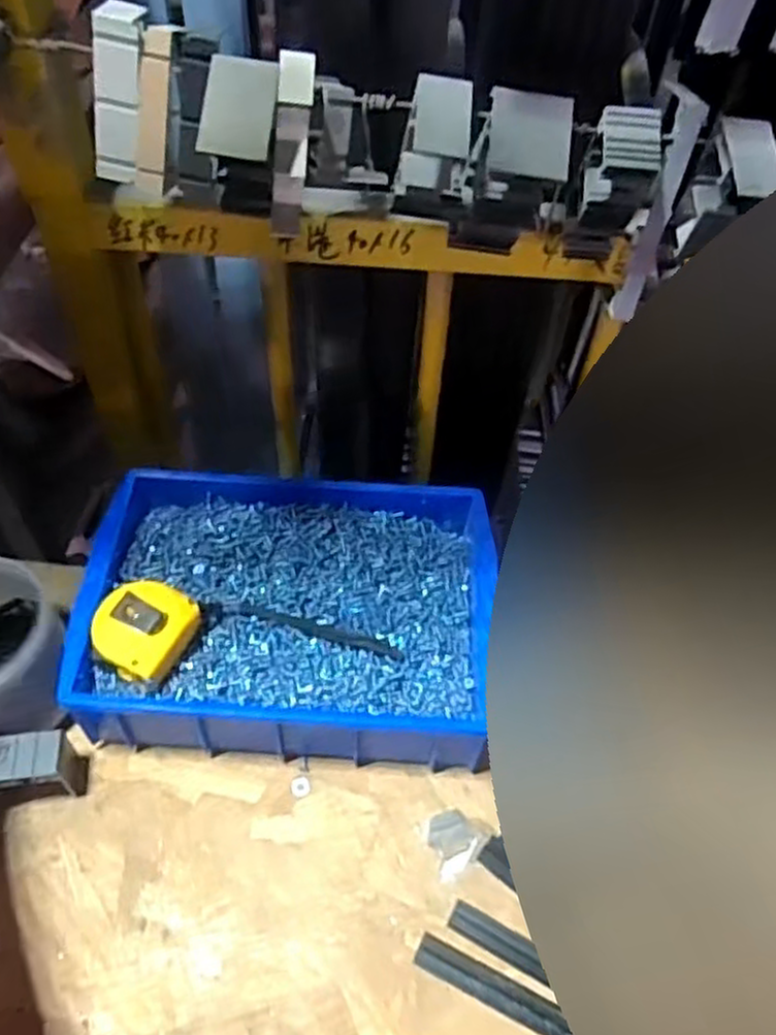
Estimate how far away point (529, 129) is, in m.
0.448
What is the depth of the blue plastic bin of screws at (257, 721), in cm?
59.8
